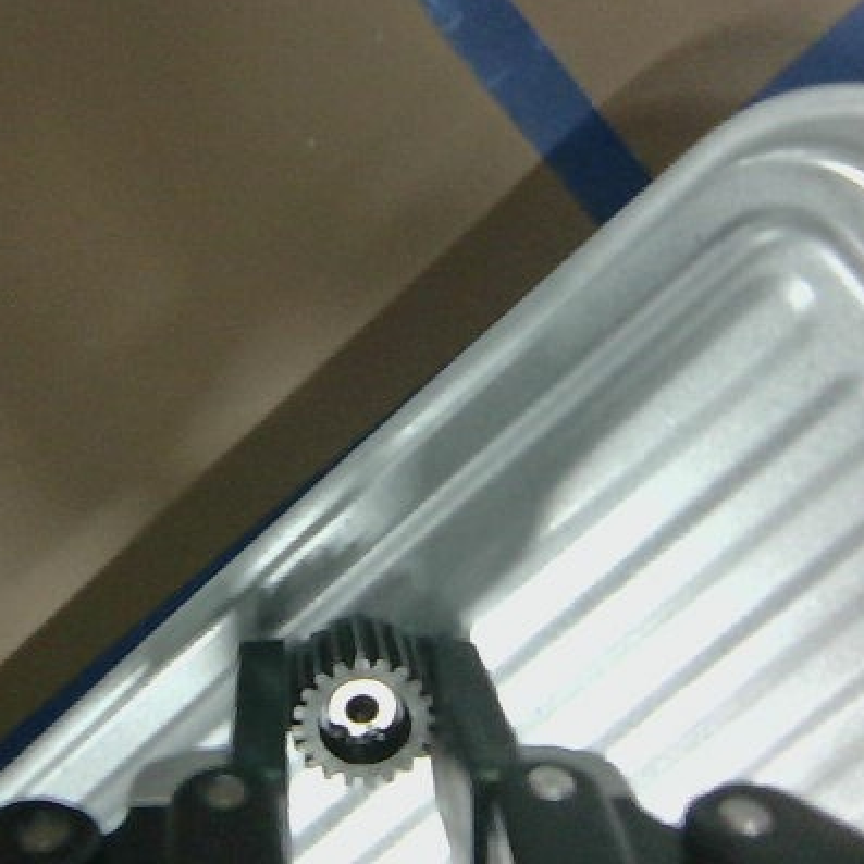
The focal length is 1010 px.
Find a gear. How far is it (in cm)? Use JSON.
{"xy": [362, 712], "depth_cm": 14.2}
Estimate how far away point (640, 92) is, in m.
0.140
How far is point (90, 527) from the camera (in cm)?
15.1
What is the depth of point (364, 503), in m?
0.147
